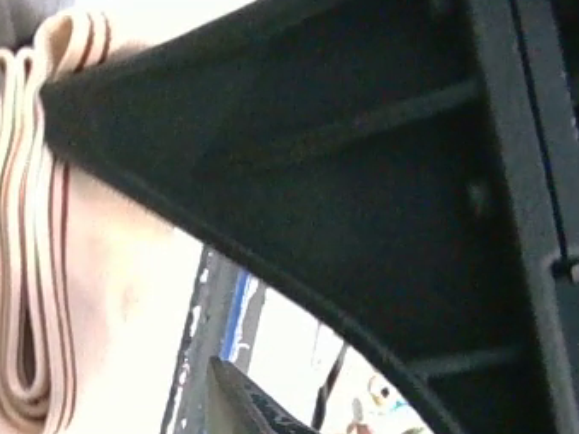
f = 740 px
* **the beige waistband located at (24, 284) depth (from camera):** 13.4 cm
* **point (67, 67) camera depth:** 13.9 cm
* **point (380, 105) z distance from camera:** 12.2 cm
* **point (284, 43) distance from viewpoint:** 12.4 cm
